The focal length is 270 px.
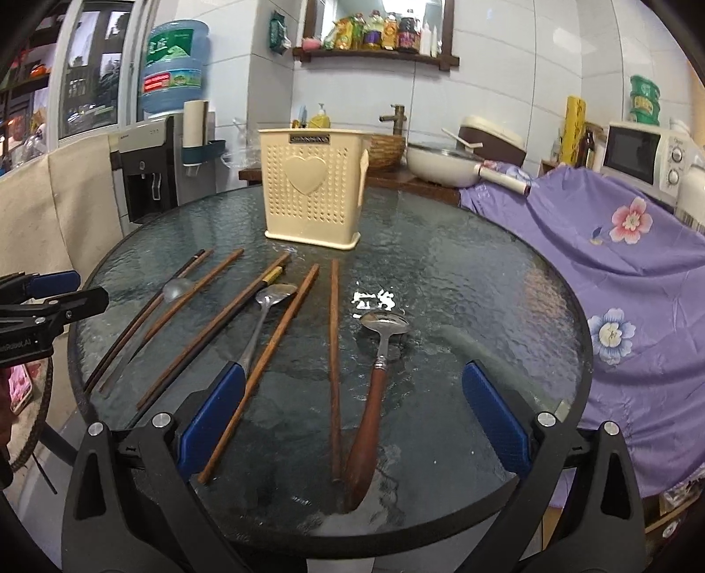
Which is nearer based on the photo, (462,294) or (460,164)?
(462,294)

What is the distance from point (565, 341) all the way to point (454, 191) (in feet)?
2.288

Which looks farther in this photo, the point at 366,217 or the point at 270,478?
the point at 366,217

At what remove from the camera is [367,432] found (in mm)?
137

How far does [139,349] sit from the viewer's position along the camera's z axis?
0.177 m

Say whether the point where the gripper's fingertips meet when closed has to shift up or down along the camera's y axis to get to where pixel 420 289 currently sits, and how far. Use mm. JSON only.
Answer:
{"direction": "up", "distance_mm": 31}

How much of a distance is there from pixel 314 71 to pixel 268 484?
4.824 feet

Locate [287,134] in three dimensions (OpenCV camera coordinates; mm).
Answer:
(-79, -184, 291)

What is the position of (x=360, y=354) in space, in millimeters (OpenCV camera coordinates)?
(6, 55, 207)

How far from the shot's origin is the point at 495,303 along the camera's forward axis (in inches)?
11.07

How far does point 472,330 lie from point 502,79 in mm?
1319

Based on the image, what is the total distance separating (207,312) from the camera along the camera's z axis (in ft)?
0.757

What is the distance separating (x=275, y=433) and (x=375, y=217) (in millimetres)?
423

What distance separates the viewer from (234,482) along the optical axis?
11.0cm

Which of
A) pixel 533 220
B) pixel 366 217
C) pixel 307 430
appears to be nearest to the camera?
pixel 307 430

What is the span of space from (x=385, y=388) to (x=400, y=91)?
1292 mm

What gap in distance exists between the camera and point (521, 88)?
84.8cm

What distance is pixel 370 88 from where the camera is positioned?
1.029 meters

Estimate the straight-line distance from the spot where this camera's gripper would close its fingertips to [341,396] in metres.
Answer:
0.058

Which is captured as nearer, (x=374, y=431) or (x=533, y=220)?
(x=374, y=431)

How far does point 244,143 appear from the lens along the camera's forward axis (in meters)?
0.888

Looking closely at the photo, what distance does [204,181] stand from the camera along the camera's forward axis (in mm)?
918

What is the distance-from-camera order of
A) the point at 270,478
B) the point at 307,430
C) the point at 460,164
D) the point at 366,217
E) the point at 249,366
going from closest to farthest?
the point at 270,478
the point at 307,430
the point at 249,366
the point at 366,217
the point at 460,164

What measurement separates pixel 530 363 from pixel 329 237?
0.932 ft

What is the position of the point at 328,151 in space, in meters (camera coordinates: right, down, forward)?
(-0.029, -0.157, 0.294)

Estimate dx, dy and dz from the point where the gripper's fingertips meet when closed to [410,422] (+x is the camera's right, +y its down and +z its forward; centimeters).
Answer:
(3.6, 5.4, 2.8)

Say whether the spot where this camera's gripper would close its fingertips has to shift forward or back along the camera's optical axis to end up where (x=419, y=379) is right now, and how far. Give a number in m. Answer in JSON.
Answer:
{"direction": "forward", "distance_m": 0.060}
